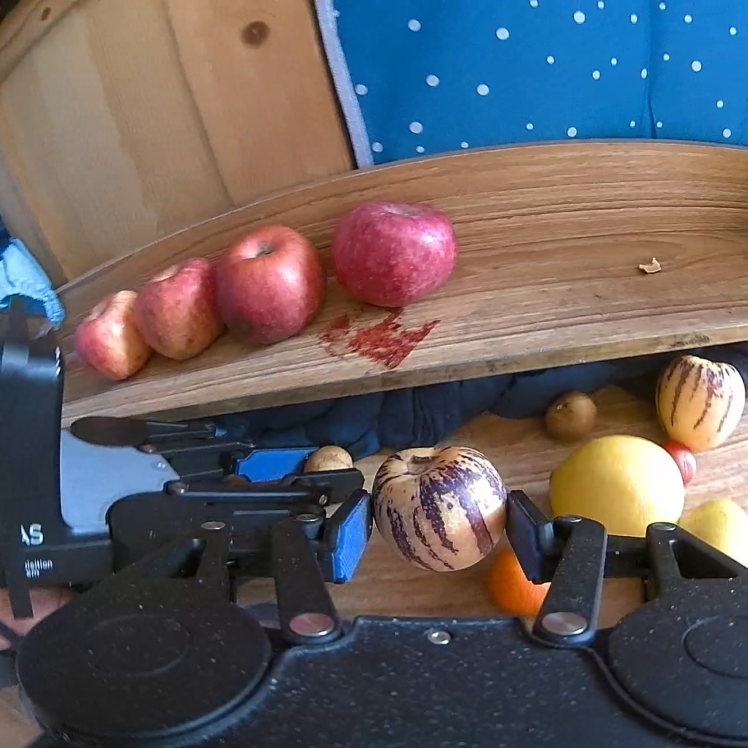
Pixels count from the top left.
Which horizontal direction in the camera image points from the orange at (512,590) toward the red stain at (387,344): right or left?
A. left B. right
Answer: A
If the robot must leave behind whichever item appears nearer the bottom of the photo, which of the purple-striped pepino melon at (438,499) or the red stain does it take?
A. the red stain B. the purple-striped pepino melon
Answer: A
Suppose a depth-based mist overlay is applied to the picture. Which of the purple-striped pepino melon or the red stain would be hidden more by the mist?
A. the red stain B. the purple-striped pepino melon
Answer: A
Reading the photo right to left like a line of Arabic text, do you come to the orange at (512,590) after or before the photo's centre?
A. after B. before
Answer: B
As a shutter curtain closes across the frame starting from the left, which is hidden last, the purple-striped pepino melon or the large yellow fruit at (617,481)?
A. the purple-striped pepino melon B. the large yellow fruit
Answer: B
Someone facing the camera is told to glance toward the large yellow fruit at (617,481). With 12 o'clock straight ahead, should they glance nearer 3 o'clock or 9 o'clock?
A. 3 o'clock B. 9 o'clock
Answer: B
